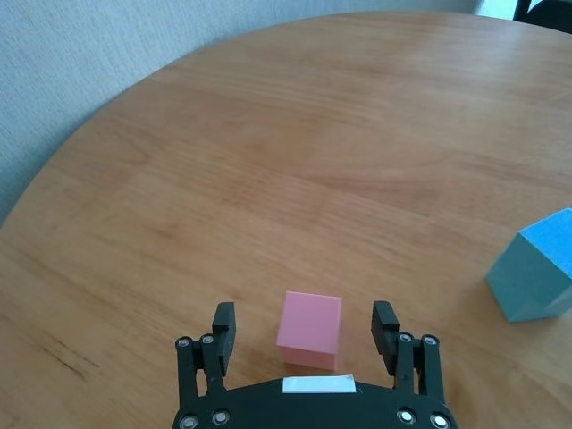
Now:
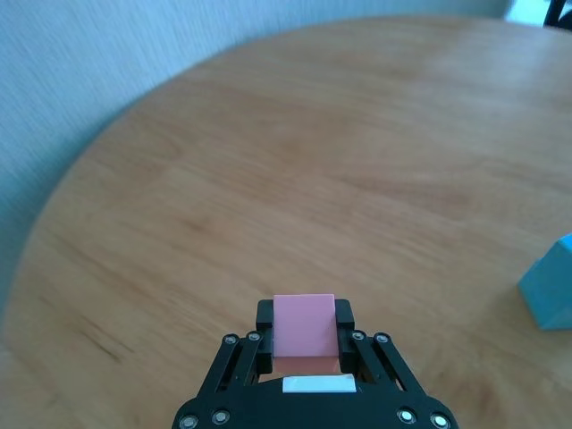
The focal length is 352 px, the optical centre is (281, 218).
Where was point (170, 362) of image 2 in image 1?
[137, 375]
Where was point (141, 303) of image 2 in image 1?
[107, 315]
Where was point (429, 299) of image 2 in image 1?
[399, 297]
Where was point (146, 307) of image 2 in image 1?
[112, 319]
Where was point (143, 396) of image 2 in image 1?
[108, 413]
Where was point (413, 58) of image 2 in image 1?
[382, 54]
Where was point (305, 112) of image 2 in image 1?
[274, 111]
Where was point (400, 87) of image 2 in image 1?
[369, 83]
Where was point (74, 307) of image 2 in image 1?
[37, 323]
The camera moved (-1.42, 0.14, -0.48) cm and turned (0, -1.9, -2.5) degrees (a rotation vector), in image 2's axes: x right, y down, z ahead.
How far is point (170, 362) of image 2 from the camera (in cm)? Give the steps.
In image 1: (137, 375)
Lens distortion: small
Without the rotation = (137, 375) rotated by (0, 1.9, 2.5) degrees = (144, 367)
Disparity in x = 144 - 170 = -26 px
Pixels from centre = 144 - 281 = -137 px
Depth = (focal length * move right - pixels from centre * move ahead) / disparity = (352 * (-1.42) - (-137) * (-0.48)) / (-26) = (-499.84 - 65.76) / (-26) = -565.6 / (-26) = 21.8 cm
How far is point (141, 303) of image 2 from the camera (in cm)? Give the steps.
In image 1: (107, 315)
Lens distortion: small
Without the rotation = (107, 315) rotated by (0, 1.9, 2.5) degrees = (117, 306)
Disparity in x = 117 - 141 = -24 px
Pixels from centre = 117 - 281 = -164 px
Depth = (focal length * move right - pixels from centre * move ahead) / disparity = (352 * (-1.42) - (-164) * (-0.48)) / (-24) = (-499.84 - 78.72) / (-24) = -578.56 / (-24) = 24.1 cm
